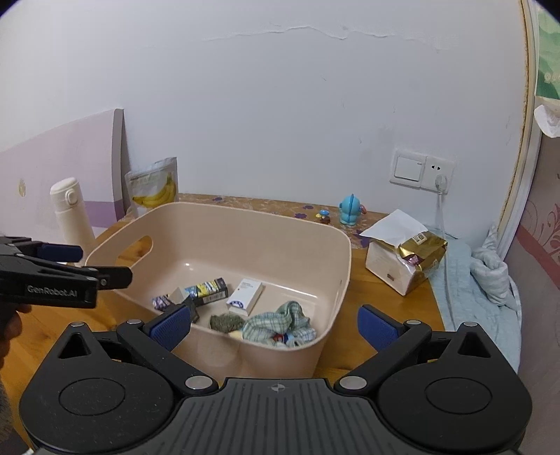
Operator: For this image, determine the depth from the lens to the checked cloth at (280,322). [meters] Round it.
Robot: 0.26 meters
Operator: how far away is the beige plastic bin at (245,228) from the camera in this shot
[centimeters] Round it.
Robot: 38 centimeters
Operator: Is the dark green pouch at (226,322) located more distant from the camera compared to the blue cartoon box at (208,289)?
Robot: No
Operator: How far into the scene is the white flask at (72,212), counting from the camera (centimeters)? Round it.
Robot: 36 centimeters
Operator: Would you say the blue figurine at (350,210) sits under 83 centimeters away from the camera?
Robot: Yes
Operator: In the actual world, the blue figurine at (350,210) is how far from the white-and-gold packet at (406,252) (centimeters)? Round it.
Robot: 21 centimeters
